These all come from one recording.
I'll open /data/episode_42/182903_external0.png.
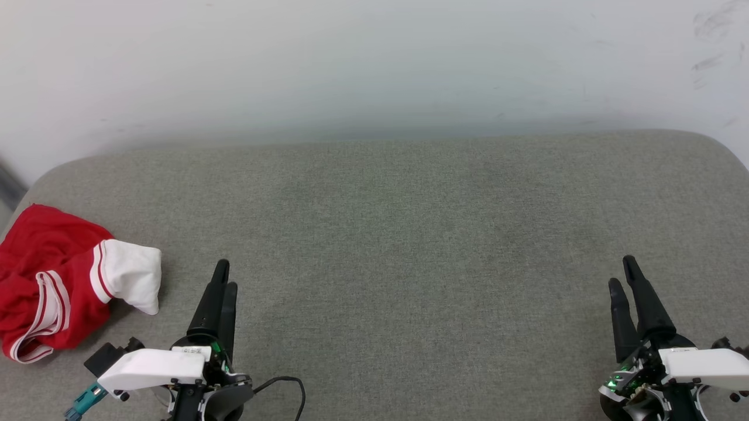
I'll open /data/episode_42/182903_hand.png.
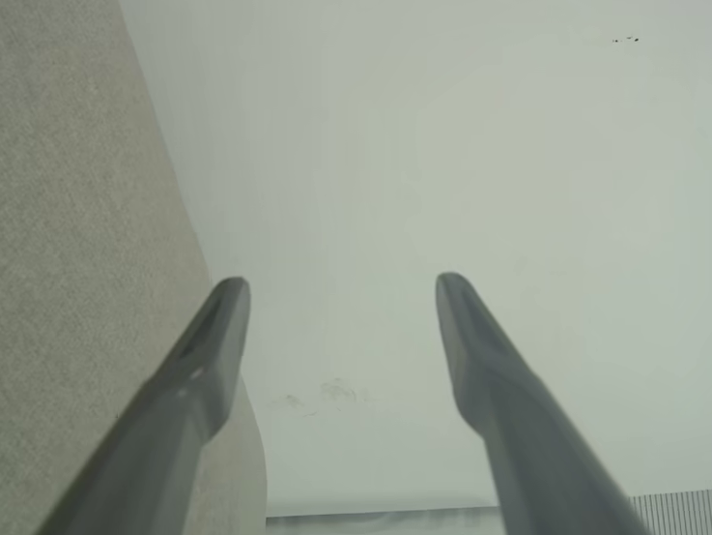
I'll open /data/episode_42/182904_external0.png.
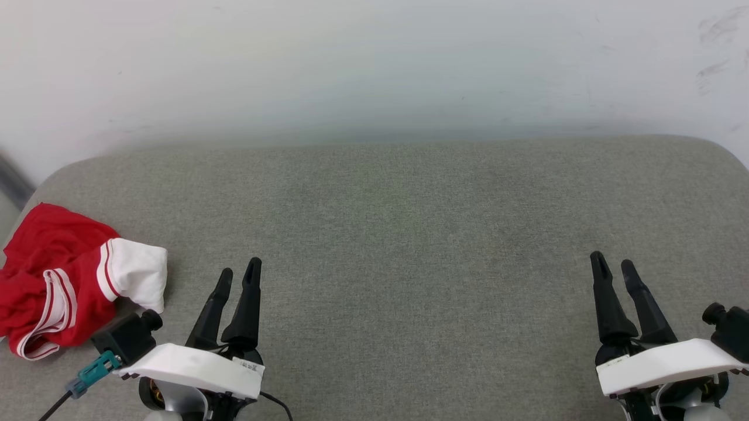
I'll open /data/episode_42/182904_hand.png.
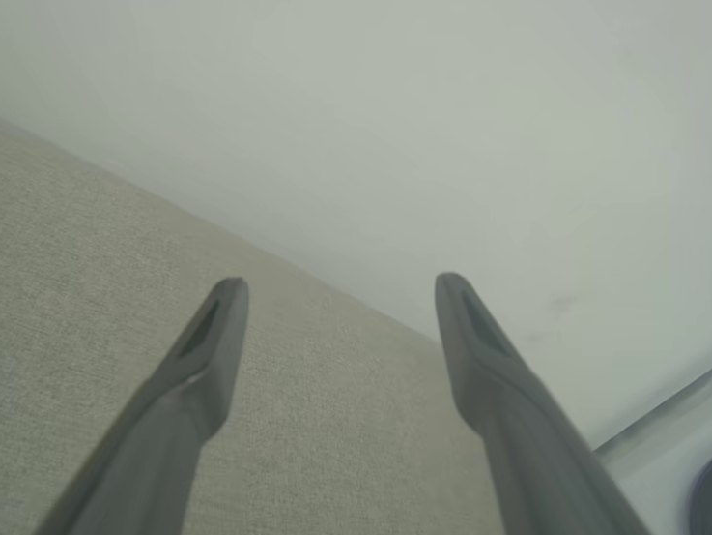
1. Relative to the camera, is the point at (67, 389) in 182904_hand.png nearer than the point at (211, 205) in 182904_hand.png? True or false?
true
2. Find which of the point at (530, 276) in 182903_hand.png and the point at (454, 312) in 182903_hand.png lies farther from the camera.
It's the point at (530, 276) in 182903_hand.png.
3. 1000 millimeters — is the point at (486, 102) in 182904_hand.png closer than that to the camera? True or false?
true
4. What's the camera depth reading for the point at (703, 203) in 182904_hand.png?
Somewhere near 818 millimeters.
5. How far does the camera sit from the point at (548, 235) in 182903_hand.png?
It's 629 millimeters away.
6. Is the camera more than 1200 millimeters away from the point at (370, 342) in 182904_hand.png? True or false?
false
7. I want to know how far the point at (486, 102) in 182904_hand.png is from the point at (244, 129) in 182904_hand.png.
My estimate is 323 millimeters.
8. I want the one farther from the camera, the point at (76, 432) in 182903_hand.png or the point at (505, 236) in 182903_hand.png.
The more distant is the point at (505, 236) in 182903_hand.png.
